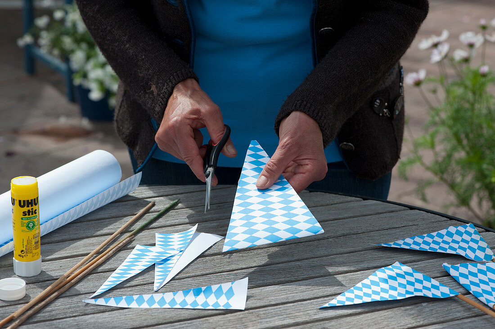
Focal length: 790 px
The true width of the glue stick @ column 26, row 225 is three centimetres.
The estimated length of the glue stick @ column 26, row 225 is eleven centimetres.
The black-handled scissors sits one hundred centimetres from the camera.
